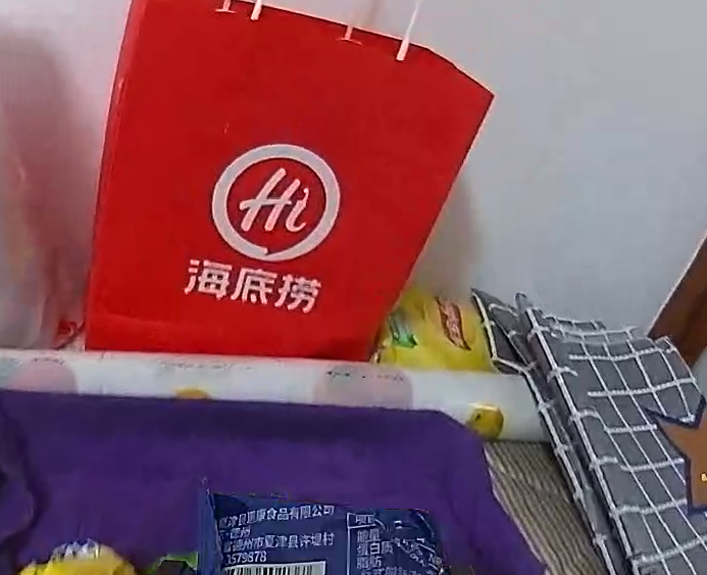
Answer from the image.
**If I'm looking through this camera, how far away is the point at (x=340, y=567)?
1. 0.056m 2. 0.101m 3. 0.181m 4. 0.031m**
2

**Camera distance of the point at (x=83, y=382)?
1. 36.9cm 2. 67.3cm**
1

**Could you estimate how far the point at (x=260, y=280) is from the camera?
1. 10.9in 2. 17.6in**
2

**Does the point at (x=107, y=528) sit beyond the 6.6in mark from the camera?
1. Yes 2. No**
1

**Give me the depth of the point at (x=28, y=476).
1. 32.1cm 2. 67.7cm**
1

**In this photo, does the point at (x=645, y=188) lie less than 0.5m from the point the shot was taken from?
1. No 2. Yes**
1

